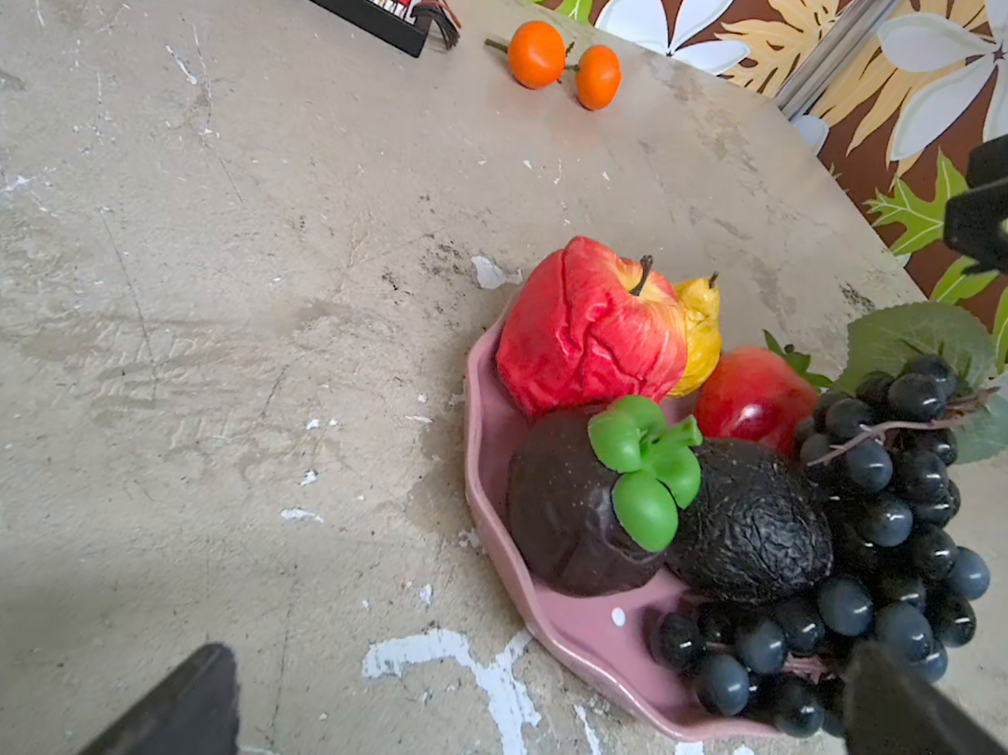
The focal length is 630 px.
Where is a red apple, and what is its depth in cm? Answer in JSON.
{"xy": [593, 331], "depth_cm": 22.9}
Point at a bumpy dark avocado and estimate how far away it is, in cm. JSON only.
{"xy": [750, 550], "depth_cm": 22.6}
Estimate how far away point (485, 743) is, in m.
0.20
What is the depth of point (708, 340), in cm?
29.1
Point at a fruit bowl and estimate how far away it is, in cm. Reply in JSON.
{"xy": [644, 687], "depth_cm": 22.1}
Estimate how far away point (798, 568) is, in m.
0.23
